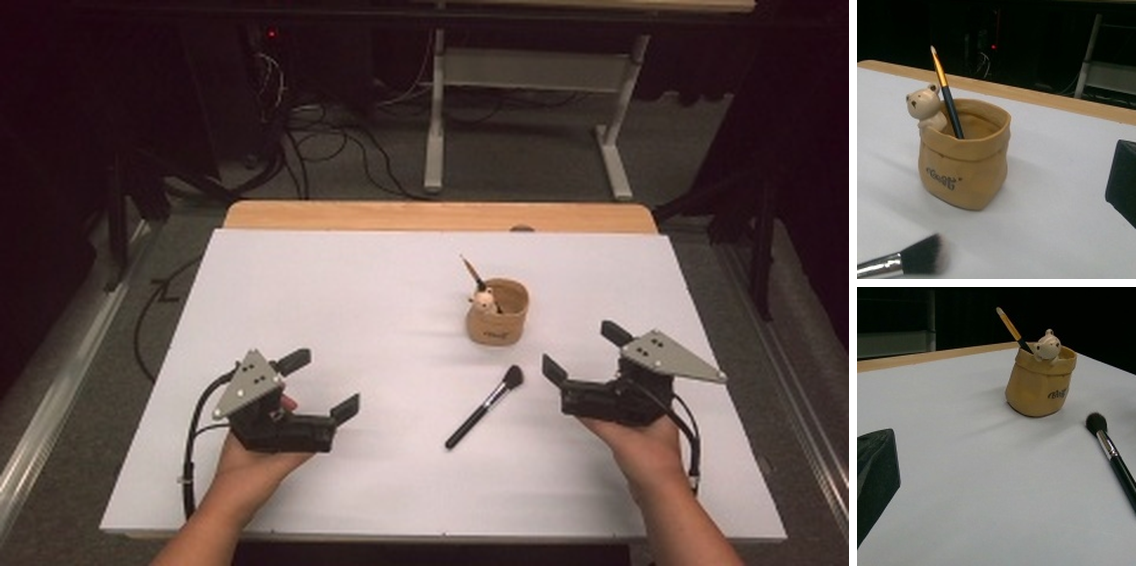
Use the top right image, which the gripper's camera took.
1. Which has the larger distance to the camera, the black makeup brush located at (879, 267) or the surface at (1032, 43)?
The surface at (1032, 43).
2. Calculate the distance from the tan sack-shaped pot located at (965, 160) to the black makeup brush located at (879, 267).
9.9 cm.
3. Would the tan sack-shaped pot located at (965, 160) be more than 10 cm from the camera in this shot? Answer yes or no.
Yes.
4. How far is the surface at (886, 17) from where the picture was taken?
134.1 cm.
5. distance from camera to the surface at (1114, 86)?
162.9 cm.
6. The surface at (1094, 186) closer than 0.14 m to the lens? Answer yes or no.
No.
